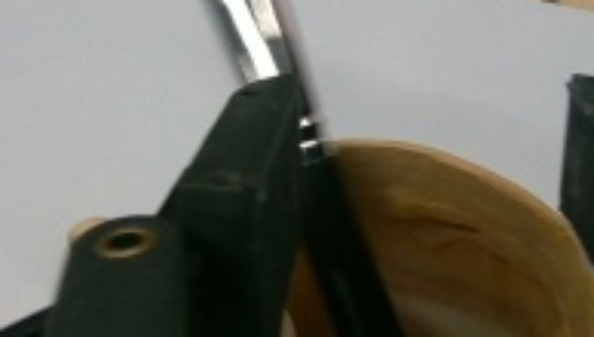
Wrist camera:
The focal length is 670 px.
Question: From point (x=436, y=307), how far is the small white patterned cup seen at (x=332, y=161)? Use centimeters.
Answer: Not visible.

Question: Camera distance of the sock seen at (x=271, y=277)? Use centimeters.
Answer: Sock not visible.

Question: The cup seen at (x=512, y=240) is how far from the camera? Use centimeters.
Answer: 13.2

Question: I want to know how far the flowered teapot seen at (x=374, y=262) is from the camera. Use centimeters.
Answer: Flowered teapot not found.

